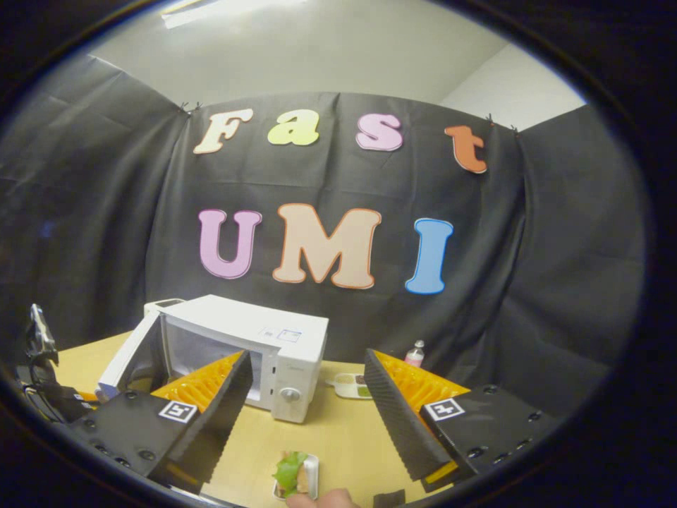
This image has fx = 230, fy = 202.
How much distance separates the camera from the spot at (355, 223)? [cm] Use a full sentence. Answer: The z-distance from the camera to the spot at (355, 223) is 82.2 cm.
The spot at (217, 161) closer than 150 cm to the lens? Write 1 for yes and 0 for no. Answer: 1
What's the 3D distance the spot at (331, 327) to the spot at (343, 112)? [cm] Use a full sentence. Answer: The 3D distance between the spot at (331, 327) and the spot at (343, 112) comes to 102.9 cm.
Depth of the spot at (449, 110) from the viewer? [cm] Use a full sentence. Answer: The estimated depth of the spot at (449, 110) from the camera is 81.3 cm.
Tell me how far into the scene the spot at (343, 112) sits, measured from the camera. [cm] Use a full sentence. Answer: Relative to the camera, the spot at (343, 112) sits at a depth of 82.7 cm.
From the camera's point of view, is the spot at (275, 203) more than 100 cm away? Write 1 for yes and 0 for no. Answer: 0
